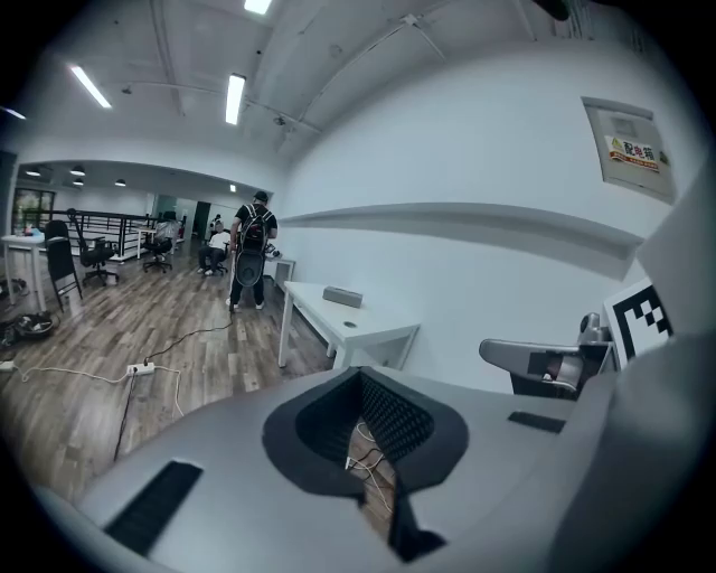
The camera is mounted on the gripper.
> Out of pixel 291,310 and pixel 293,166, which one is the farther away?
Pixel 293,166
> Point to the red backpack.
The camera can't see the red backpack from here.
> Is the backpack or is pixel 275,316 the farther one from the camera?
Pixel 275,316
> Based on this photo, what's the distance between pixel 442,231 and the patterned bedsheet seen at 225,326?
I don't see any patterned bedsheet in this image.
